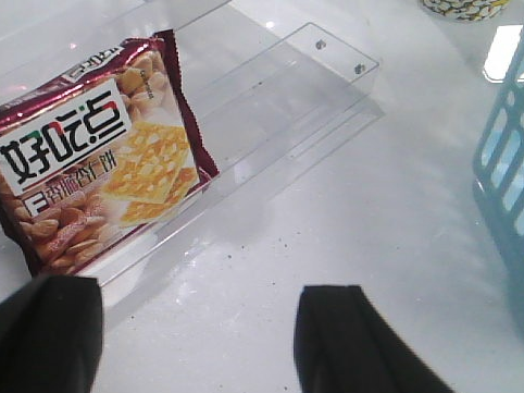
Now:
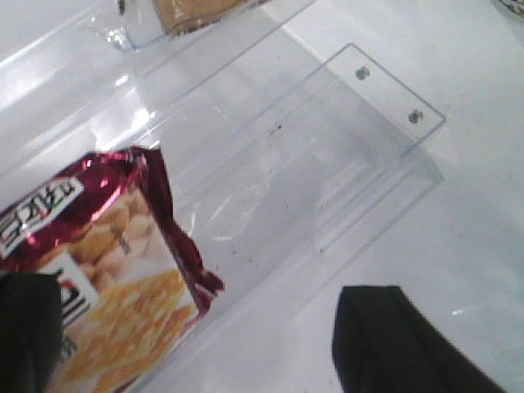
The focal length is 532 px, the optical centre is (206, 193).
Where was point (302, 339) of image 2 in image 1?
[278, 210]
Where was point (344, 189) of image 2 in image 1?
[309, 121]
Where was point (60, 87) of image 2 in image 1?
hidden
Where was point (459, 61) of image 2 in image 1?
[395, 43]
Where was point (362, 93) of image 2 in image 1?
[322, 61]
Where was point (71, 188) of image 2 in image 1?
[116, 49]
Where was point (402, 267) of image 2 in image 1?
[353, 166]
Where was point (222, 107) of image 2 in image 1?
[219, 73]
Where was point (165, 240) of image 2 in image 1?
[176, 101]
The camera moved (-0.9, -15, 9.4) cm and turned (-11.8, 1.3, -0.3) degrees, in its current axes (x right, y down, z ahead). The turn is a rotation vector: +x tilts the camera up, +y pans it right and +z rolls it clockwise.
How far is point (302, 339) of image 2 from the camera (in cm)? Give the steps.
Same point in image 1: (278, 210)
Lens distortion: small
With the camera's turn undone = (278, 210) rotated by (11.8, -1.3, 0.3) degrees = (267, 100)
Disparity in y = 100 − 339 = -239 px
Pixels from centre = 100 − 193 = -93 px
Depth = (focal length × move down − pixels from centre × move ahead) / disparity = (532 × (-15) − (-93) × 9.4) / (-239) = (-7980 − (-874.2)) / (-239) = -7105.8 / (-239) = 29.7 cm
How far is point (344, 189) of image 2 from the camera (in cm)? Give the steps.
Same point in image 1: (309, 121)
Lens distortion: small
With the camera's turn undone = (309, 121) rotated by (11.8, -1.3, 0.3) degrees = (302, 6)
Disparity in y = 6 − 189 = -183 px
Pixels from centre = 6 − 193 = -187 px
Depth = (focal length × move down − pixels from centre × move ahead) / disparity = (532 × (-15) − (-187) × 9.4) / (-183) = (-7980 − (-1757.8)) / (-183) = -6222.2 / (-183) = 34.0 cm
